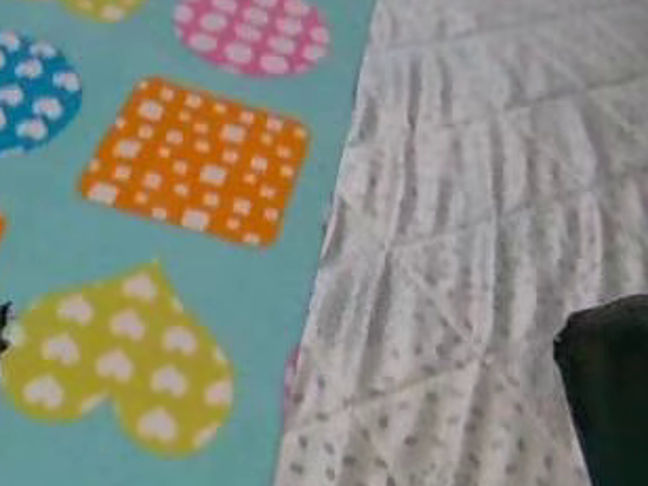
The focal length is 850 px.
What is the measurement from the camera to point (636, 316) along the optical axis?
0.094m

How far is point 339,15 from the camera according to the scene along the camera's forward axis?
754mm

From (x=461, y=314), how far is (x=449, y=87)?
23.8 cm

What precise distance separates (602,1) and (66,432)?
0.704m

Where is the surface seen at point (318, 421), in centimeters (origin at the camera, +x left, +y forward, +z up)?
(0.3, 48.0, -10.1)

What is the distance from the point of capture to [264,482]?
1.441 feet

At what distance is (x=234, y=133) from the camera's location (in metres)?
0.619

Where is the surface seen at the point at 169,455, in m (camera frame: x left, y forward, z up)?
(0.080, 0.433, -0.111)

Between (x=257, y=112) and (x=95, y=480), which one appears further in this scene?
(x=257, y=112)

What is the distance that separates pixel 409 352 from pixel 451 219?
5.02 inches

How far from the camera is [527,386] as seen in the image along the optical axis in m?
0.538

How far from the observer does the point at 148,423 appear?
44.2cm

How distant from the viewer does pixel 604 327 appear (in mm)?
98

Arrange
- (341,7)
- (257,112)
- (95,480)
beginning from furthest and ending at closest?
(341,7), (257,112), (95,480)

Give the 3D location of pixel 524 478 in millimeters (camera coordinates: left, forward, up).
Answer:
(-112, 493, -134)

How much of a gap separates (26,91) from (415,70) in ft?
1.047

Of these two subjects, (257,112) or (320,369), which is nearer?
(320,369)

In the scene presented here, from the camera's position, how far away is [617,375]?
0.095 m

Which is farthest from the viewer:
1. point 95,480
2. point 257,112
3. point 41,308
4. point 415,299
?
point 257,112

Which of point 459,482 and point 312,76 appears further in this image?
point 312,76

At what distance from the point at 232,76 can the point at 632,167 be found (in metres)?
0.327

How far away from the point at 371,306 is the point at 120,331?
0.528ft

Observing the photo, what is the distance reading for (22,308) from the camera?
1.536ft
